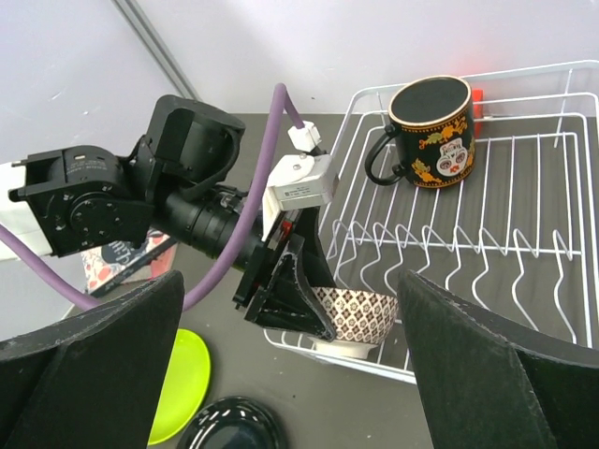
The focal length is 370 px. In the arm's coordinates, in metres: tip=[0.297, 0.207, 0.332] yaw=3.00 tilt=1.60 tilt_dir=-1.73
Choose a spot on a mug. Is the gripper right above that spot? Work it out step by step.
Mug: pixel (431, 111)
Spot straight below the gripper: (405, 441)
Error right in the image: about 0.116 m
Error up in the image: about 0.317 m
Image right, in the arm's axes = (cos(yaw), sin(yaw)) = (cos(3.00), sin(3.00)) = (-0.990, 0.141)
Image up, in the arm's axes = (-sin(yaw), cos(yaw)) = (-0.141, -0.990)
Move = error right * image right + error up * image up = 0.116 * (-0.990, 0.141) + 0.317 * (-0.141, -0.990) = (-0.160, -0.297) m
New position = tip + move = (0.297, 0.207) + (-0.160, -0.297) = (0.137, -0.090) m
Length of the move = sqrt((-0.160)^2 + (-0.297)^2) = 0.337 m
Lined up (within 0.02 m)? 0.337 >= 0.02, so no
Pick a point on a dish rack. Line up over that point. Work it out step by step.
Dish rack: pixel (506, 238)
Spot straight below the gripper: (405, 441)
Error right in the image: about 0.166 m
Error up in the image: about 0.202 m
Image right, in the arm's axes = (cos(yaw), sin(yaw)) = (cos(3.00), sin(3.00)) = (-0.990, 0.141)
Image up, in the arm's axes = (-sin(yaw), cos(yaw)) = (-0.141, -0.990)
Move = error right * image right + error up * image up = 0.166 * (-0.990, 0.141) + 0.202 * (-0.141, -0.990) = (-0.193, -0.177) m
New position = tip + move = (0.297, 0.207) + (-0.193, -0.177) = (0.104, 0.030) m
Length of the move = sqrt((-0.193)^2 + (-0.177)^2) = 0.262 m
Lined up before the move (within 0.02 m)? 0.262 >= 0.02, so no
